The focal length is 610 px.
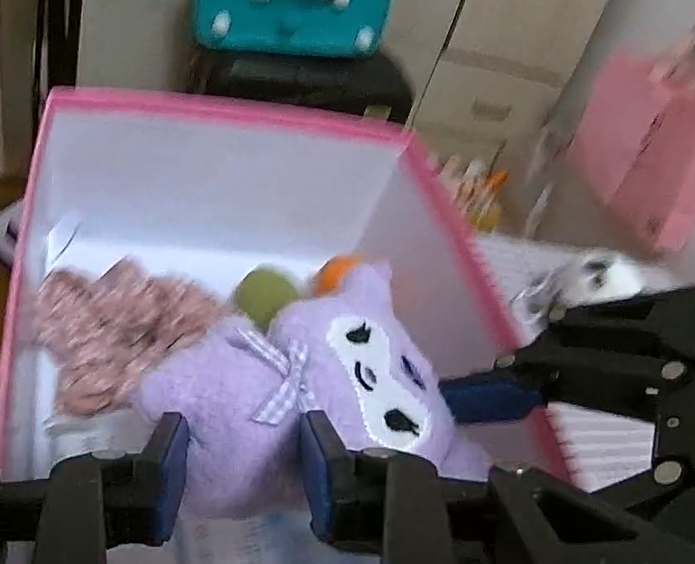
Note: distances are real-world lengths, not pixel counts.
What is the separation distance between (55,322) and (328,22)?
74.9 centimetres

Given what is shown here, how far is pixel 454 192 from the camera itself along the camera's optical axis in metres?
1.377

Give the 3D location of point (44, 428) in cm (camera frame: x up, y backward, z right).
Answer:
(-7.1, -26.1, -14.2)

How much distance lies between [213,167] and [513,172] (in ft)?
3.818

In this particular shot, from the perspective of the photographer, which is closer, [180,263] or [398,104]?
[180,263]

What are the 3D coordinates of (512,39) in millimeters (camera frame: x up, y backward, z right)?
(500, -1196, 361)

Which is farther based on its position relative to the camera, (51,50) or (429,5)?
(429,5)

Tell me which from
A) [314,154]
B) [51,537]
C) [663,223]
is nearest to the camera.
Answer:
[51,537]

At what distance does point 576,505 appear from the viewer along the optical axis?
8.6 cm

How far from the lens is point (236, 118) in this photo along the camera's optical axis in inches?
12.37

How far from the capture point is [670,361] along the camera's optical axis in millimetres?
165

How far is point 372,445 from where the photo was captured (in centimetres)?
17.7

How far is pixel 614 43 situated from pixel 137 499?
136.9 cm

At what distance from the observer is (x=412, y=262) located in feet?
1.135

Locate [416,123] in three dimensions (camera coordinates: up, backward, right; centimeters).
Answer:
(34.1, -130.9, 15.6)

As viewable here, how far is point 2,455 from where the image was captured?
0.156 meters

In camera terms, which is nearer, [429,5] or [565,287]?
[565,287]

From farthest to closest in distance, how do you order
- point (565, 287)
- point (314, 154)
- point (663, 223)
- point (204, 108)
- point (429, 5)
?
1. point (429, 5)
2. point (663, 223)
3. point (565, 287)
4. point (314, 154)
5. point (204, 108)

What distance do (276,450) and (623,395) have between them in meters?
0.106

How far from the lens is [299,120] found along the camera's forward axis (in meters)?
0.325

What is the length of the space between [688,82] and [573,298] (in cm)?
80.5

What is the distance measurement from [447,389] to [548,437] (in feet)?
0.189

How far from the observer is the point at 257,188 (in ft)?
1.146
